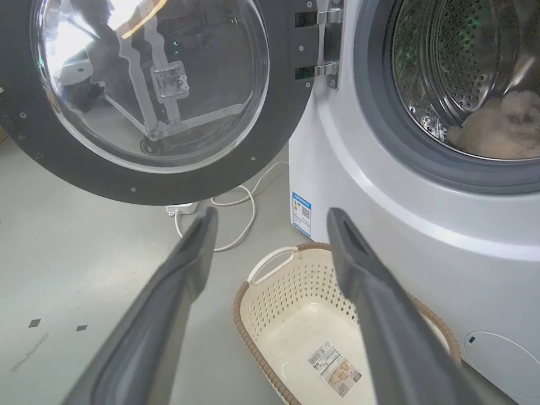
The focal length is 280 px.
* **distance camera to the drum at pixel column 446, row 73:** 65.4cm.
* **depth to the hinge at pixel column 322, row 70:** 44.0cm.
* **pixel column 340, row 305 or pixel column 83, row 102 in front:** Pixel column 83, row 102.
* **pixel column 513, row 89 range from camera:** 56.3cm.
* **lens-to-pixel column 472, row 103 distance:** 63.9cm.
